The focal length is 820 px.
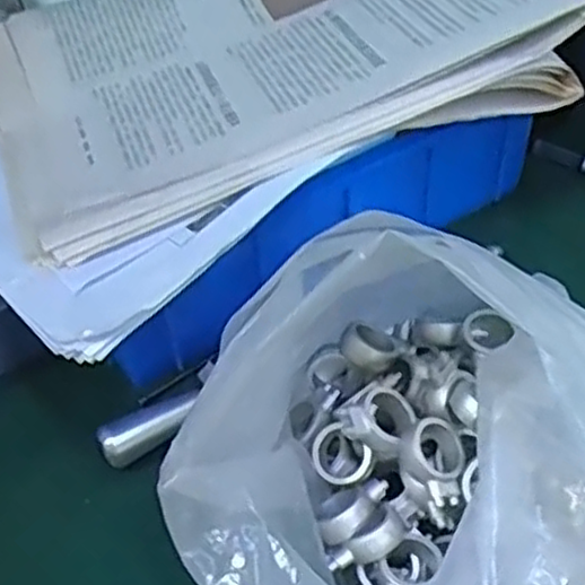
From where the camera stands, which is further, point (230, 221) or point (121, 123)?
point (121, 123)

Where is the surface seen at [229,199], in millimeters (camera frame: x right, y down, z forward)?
(-28, -41, 364)

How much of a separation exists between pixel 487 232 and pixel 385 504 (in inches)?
9.21

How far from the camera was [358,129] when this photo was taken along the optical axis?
0.375 meters

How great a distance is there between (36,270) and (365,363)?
14.8 centimetres

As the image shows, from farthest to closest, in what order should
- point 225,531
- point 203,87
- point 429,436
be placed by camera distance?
point 203,87, point 429,436, point 225,531

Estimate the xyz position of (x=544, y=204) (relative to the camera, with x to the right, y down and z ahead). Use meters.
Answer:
(0.159, -0.055, 0.521)

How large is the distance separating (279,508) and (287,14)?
0.913 ft

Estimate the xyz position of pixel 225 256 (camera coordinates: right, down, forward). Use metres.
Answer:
(-0.029, -0.015, 0.358)

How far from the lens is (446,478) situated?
315 millimetres

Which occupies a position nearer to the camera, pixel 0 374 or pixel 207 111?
pixel 207 111

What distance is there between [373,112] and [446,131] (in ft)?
0.232

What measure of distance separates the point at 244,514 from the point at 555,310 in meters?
0.123

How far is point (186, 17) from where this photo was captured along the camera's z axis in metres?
0.452

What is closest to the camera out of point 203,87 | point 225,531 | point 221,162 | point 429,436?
point 225,531

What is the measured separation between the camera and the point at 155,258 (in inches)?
13.97

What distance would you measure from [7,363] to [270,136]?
193mm

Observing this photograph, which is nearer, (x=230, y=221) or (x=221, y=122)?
(x=230, y=221)

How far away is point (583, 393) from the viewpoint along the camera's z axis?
0.249 m

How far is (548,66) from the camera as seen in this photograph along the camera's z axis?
0.401 m

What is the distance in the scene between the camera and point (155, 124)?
0.398 m

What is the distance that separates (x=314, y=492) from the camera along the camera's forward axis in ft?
1.094

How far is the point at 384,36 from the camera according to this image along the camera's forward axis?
1.327ft
